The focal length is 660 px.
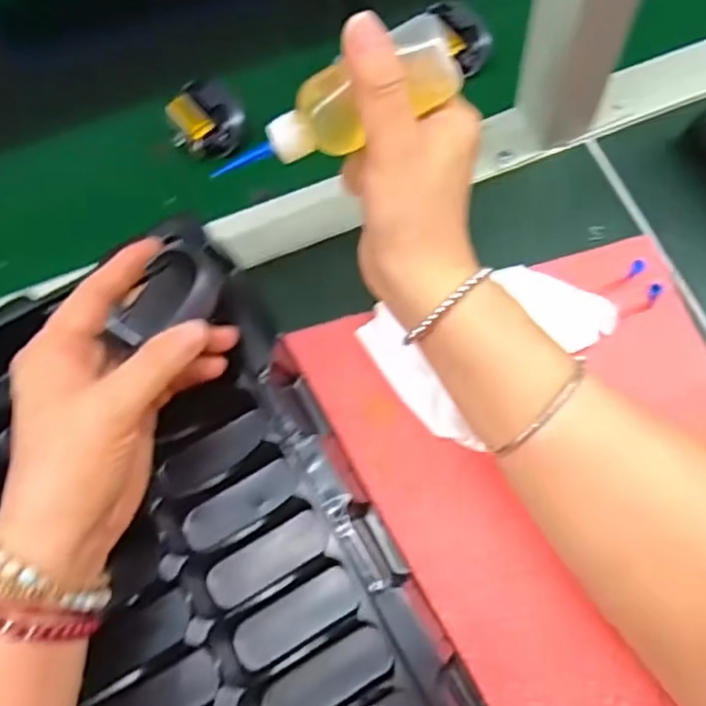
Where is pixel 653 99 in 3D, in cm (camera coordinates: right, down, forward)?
(19.6, -16.5, 41.1)

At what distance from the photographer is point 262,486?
1.170ft

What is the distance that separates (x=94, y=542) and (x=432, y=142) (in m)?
0.221

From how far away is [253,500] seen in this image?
35.5 centimetres

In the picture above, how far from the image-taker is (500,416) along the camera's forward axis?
28.8 cm

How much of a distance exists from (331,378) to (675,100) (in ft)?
0.935

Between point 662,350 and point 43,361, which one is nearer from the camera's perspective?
point 43,361

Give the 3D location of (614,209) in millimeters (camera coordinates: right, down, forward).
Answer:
(159, -87, 388)

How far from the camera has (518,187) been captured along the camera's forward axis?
41.7 centimetres

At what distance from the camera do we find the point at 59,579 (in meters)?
0.270

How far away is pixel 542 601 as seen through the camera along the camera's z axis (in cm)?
32.1

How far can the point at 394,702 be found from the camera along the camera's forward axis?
0.312m

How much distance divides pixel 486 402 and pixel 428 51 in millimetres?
153

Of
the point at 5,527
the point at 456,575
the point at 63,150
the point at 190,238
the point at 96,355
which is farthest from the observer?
the point at 63,150

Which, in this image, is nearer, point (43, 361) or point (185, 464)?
point (43, 361)

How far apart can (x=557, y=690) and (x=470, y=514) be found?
3.43 inches

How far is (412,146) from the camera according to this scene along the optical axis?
0.273 meters

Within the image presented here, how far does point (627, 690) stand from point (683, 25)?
0.574 meters

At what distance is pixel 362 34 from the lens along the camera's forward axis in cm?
25.2

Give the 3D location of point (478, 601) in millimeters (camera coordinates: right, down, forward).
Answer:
(62, 121, 327)

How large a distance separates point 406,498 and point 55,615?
0.546ft

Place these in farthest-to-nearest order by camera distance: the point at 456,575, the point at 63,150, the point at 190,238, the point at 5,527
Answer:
the point at 63,150, the point at 190,238, the point at 456,575, the point at 5,527

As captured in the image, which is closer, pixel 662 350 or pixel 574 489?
pixel 574 489
